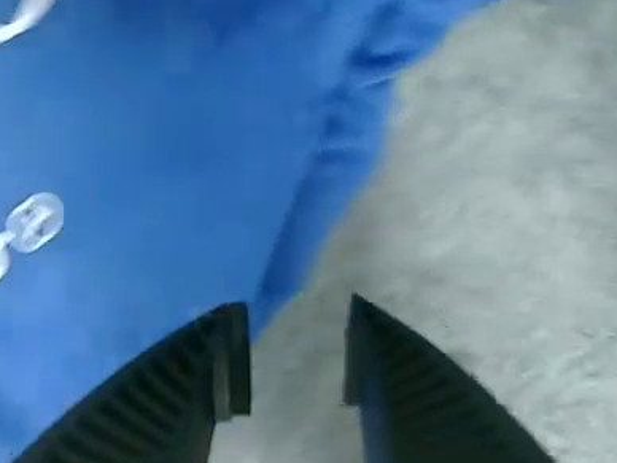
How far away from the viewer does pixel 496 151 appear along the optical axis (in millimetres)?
193

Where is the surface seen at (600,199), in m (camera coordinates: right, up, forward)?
(0.080, 0.009, 0.199)

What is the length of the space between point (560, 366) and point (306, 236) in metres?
0.090

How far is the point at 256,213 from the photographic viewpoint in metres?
0.187

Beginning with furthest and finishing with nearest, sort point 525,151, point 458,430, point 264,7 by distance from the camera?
point 525,151
point 264,7
point 458,430

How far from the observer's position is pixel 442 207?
19.9cm

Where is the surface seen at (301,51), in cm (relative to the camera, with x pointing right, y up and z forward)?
(-0.2, 4.4, 17.4)

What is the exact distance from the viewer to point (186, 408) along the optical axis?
0.106 m

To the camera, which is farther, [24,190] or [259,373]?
[259,373]

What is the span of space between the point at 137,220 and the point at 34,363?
56 millimetres

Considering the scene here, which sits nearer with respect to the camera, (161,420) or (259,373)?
(161,420)

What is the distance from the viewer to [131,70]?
0.570ft

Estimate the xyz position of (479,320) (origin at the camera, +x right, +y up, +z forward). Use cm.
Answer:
(5.0, -2.6, 21.5)

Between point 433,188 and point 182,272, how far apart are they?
0.236 feet

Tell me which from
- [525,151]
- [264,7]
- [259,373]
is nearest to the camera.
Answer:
[264,7]

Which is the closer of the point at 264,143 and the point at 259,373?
the point at 264,143

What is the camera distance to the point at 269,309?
20.7 cm

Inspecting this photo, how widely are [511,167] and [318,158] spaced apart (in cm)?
5.3

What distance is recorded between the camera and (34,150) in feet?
0.594

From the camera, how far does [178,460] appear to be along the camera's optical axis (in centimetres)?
9.6

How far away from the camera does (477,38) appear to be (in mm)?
181
